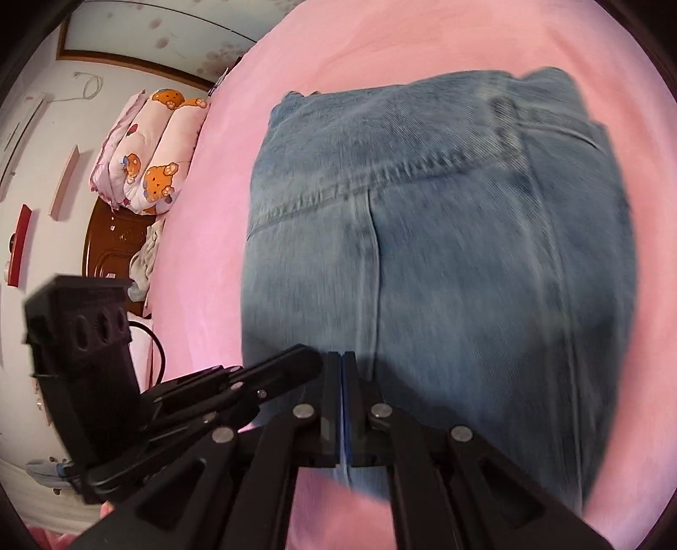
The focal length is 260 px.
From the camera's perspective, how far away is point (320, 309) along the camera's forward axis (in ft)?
0.471

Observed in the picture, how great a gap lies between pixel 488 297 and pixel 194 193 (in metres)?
0.863

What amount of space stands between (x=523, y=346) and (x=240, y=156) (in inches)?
21.09

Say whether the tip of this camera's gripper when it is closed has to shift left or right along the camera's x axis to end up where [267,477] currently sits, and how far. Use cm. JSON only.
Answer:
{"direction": "left", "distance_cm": 2.0}

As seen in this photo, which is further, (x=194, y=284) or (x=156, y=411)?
(x=194, y=284)

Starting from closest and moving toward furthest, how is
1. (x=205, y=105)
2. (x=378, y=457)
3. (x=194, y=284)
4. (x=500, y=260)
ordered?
(x=378, y=457)
(x=500, y=260)
(x=194, y=284)
(x=205, y=105)

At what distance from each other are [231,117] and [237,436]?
833mm

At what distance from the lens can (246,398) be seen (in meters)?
0.119

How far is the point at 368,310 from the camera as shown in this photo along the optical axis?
0.420 feet

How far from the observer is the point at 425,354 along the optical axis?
0.382ft

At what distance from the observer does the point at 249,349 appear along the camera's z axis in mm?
176

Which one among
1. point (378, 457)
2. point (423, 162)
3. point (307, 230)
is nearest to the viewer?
point (378, 457)

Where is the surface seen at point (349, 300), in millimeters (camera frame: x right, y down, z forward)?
(5, 6, 135)

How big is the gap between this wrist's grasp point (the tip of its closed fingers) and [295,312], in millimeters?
43

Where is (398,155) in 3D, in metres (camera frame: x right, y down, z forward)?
(0.031, -0.070, 0.122)

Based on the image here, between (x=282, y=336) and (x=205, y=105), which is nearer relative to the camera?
(x=282, y=336)

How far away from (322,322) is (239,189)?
356 millimetres

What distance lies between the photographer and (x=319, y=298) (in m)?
0.145

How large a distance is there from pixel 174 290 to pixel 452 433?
75.5 centimetres

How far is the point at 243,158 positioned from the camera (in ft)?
1.390

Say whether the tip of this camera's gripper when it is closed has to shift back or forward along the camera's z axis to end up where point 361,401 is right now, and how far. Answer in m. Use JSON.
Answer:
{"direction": "back", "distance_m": 0.039}

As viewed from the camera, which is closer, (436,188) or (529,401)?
(529,401)

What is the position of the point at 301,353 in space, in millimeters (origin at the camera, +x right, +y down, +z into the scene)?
(-21, 35, 136)

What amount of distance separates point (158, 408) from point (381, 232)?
14.6 centimetres

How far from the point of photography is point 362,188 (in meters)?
0.136

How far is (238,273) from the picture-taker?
0.332 metres

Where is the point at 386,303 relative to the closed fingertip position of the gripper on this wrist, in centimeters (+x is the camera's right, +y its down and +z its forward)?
(2.1, -2.9, -0.5)
